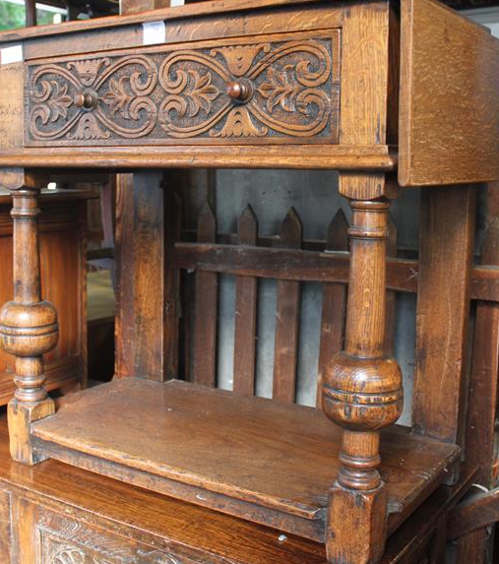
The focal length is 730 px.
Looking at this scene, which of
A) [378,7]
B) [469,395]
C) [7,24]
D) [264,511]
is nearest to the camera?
[378,7]

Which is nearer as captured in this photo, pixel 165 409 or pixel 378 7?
pixel 378 7

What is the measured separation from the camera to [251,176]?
1862 mm

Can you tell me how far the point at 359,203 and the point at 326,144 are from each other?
10cm

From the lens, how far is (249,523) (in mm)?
1250

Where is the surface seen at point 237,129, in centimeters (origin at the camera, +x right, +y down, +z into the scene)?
(-2, -23, 111)

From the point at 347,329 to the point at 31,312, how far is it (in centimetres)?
68

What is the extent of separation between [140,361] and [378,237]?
0.95m

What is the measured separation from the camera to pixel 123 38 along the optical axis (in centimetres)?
123

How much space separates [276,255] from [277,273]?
0.04 metres

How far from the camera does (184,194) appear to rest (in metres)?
1.99

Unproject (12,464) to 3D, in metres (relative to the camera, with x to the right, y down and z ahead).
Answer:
(-0.49, 0.38, 1.51)

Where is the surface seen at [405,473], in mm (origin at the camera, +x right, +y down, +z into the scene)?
(272, 333, 1270)

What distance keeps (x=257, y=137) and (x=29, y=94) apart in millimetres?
508

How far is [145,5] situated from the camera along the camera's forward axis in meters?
1.54

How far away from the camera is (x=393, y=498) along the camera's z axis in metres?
1.17

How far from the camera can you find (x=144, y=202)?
176 cm

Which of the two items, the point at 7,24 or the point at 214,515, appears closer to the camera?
the point at 214,515

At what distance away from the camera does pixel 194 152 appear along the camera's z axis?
115 cm

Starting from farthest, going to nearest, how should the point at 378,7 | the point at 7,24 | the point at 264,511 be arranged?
the point at 7,24, the point at 264,511, the point at 378,7

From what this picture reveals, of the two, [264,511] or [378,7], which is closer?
[378,7]

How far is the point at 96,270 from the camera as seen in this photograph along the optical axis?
5.10 meters

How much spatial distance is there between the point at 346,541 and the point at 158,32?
0.85 m
